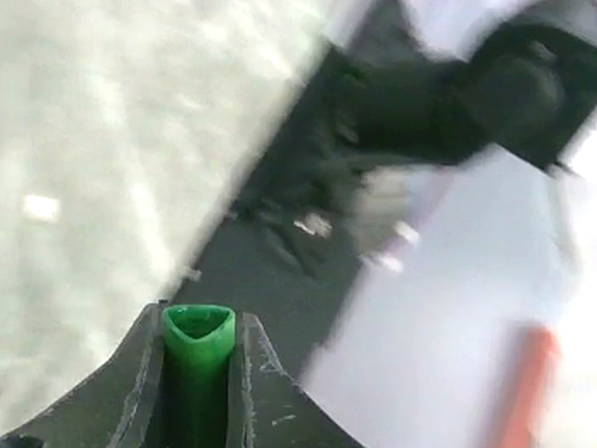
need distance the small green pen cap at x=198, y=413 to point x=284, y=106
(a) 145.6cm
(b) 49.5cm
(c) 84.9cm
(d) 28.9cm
d
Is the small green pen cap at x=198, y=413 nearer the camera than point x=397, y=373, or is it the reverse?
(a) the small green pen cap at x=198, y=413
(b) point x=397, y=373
a
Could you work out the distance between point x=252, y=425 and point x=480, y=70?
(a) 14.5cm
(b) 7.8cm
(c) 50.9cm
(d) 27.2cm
d
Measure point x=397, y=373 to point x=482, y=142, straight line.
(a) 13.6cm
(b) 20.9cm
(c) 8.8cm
b
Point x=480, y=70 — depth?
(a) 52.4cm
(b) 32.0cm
b
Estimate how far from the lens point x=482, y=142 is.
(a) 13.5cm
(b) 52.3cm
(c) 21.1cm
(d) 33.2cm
d
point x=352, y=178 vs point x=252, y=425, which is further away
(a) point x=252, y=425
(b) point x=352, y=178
b
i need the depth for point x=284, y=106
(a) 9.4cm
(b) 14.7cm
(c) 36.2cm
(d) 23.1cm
c
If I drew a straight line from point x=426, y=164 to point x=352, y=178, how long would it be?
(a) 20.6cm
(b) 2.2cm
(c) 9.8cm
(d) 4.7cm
d
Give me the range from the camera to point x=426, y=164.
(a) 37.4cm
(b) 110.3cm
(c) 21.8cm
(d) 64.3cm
a
